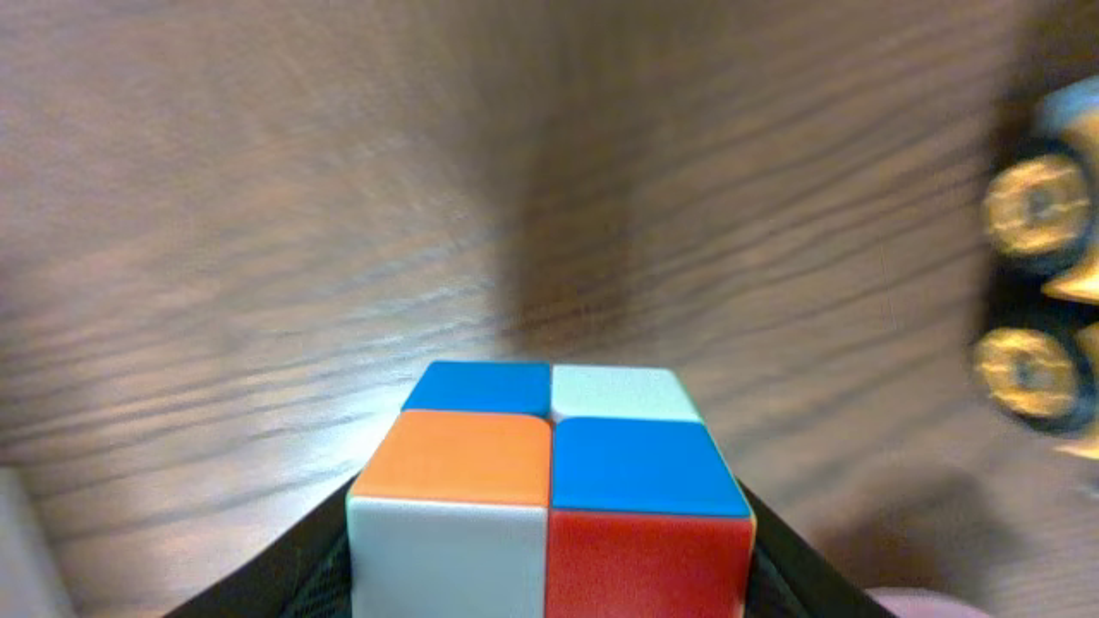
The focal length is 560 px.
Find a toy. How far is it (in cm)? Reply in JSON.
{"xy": [1036, 351], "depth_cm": 13.5}
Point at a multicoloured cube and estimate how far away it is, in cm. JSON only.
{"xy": [546, 503], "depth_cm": 7.0}
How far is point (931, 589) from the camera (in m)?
0.176
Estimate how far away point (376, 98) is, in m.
0.146
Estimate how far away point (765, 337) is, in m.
0.158
